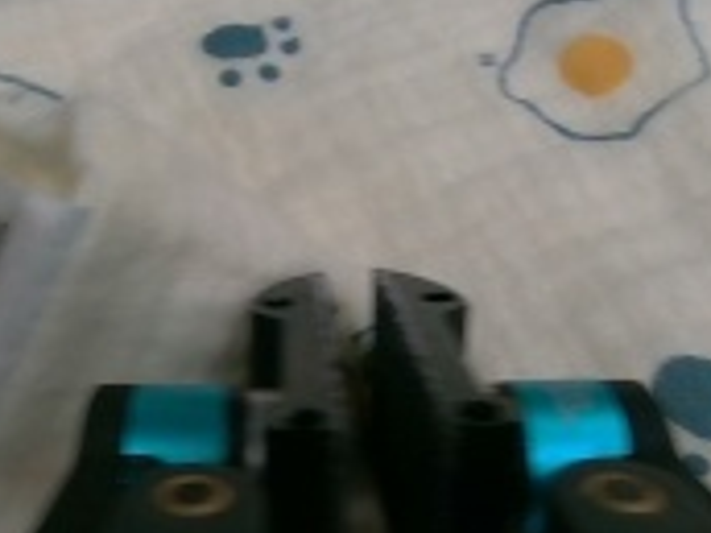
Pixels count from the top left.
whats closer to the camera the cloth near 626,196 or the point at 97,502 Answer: point at 97,502
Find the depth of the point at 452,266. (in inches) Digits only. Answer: 4.9
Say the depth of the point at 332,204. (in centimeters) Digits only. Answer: 12.9
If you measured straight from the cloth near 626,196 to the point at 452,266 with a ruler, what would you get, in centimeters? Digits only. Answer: 2.6
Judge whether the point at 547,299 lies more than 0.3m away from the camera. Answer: no
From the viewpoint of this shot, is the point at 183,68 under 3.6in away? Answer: no
